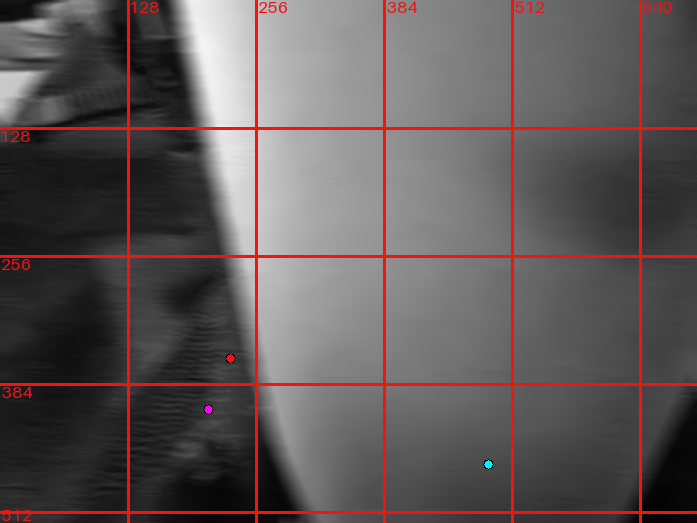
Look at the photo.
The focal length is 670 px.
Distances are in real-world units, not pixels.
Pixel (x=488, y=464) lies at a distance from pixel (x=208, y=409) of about 2.9 cm.
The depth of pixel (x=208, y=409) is 7.0 cm.
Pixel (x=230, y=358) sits 7.7 cm from the camera.
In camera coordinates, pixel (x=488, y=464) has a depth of 6.2 cm.
